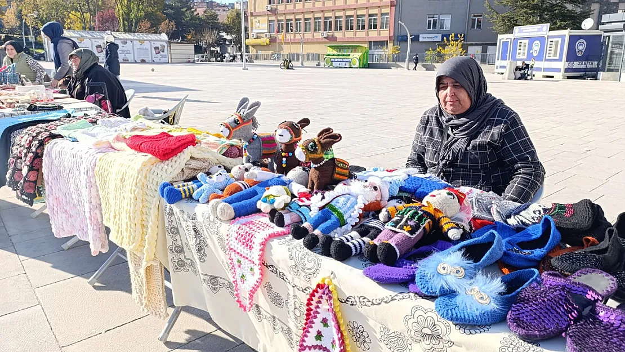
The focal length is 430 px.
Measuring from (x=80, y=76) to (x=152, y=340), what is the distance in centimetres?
395

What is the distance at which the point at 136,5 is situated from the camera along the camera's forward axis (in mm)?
53250

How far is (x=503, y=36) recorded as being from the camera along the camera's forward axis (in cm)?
2655

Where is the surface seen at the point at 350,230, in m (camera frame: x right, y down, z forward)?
(0.14, 0.19, 1.53)

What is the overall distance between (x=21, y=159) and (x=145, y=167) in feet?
5.40

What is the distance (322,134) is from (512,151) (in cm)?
105

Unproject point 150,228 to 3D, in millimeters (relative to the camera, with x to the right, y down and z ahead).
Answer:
(-792, 255, 2090)

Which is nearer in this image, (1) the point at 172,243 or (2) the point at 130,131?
(1) the point at 172,243

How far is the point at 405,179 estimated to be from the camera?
1833mm

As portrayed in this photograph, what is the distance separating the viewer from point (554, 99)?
13.8 m

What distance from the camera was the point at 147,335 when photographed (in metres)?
2.37

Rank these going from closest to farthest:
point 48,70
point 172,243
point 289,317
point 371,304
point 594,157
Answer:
1. point 371,304
2. point 289,317
3. point 172,243
4. point 594,157
5. point 48,70

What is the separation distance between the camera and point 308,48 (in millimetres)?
50438

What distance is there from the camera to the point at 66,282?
2918 mm

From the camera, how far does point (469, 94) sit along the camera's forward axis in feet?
7.18

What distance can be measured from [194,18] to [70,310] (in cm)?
6805

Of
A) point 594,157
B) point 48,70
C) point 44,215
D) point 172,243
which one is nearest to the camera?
point 172,243

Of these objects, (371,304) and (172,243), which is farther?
(172,243)

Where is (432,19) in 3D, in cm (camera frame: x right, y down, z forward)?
(1177, -1539, 4212)

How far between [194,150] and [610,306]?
186 centimetres

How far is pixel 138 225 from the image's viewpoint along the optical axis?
2127mm

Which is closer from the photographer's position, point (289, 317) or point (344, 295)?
point (344, 295)

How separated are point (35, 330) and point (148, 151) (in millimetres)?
1237
